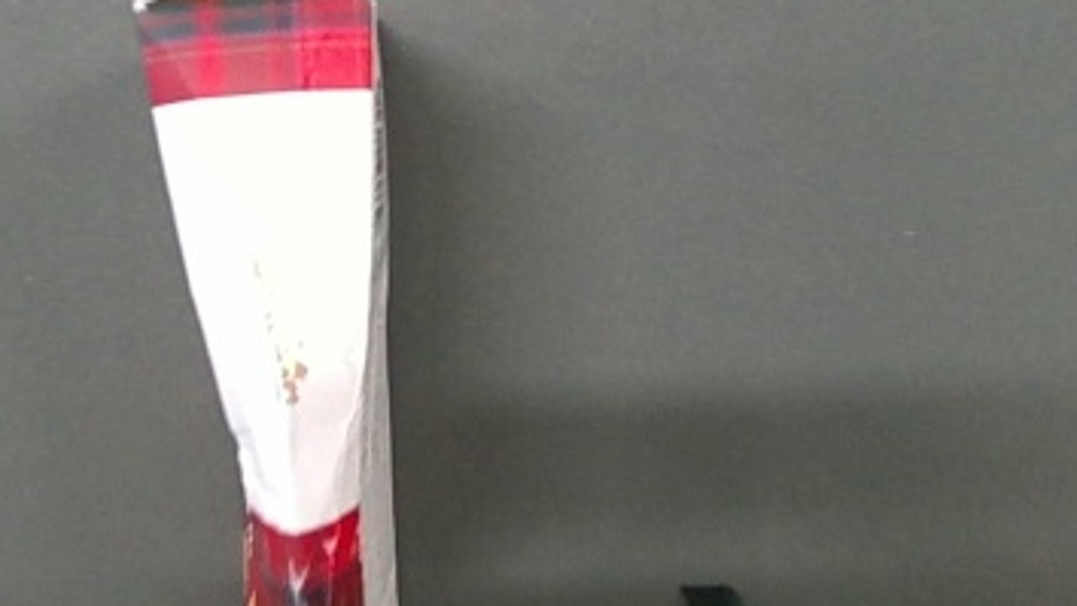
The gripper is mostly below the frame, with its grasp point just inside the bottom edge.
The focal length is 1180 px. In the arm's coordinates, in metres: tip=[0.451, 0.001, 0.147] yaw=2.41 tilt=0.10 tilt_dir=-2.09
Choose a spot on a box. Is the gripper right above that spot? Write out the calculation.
Box: at (296, 391)
Going straight down, the gripper lands at: (342, 515)
Gap right in the picture ~ -0.007 m
Gap up in the picture ~ 0.022 m
Picture right, in the arm's axes = (cos(yaw), sin(yaw)) = (cos(2.41), sin(2.41)) = (-0.744, 0.668)
Picture up, in the arm's axes = (-sin(yaw), cos(yaw)) = (-0.668, -0.744)
Move = gap right * picture right + gap up * picture up = -0.007 * (-0.744, 0.668) + 0.022 * (-0.668, -0.744) = (-0.009, -0.021) m
New position = tip + move = (0.451, 0.001) + (-0.009, -0.021) = (0.442, -0.020) m
Distance to move = sqrt((-0.009)**2 + (-0.021)**2) = 0.023 m
Lined up (within 0.02 m)? 0.023 >= 0.02, so no
